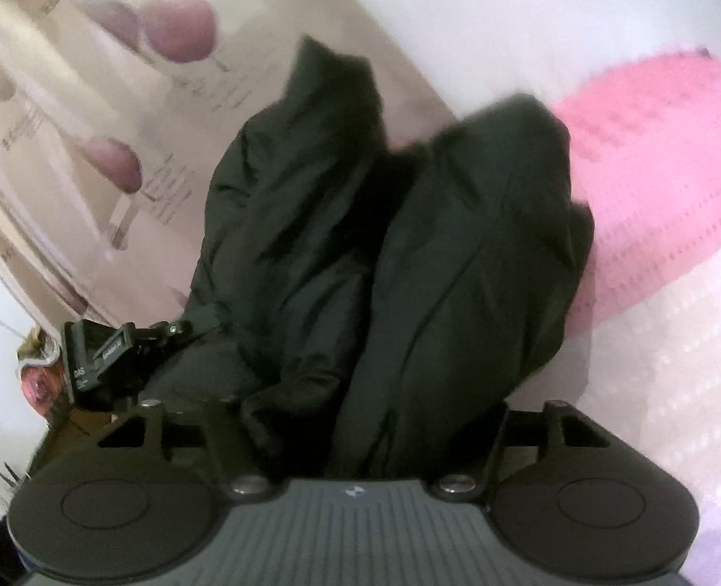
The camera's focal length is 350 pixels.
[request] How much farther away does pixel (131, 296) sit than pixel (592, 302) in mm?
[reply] 588 mm.
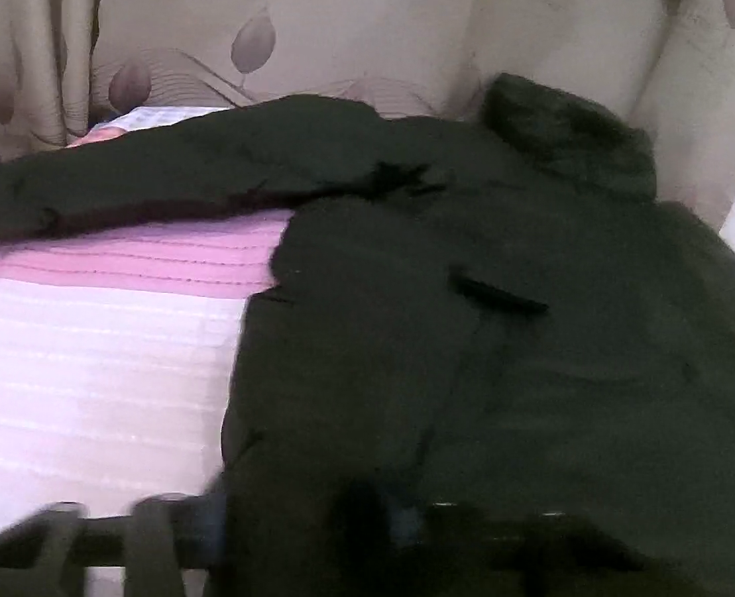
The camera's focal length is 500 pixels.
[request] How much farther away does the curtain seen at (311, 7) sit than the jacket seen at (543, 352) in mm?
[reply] 296 mm.
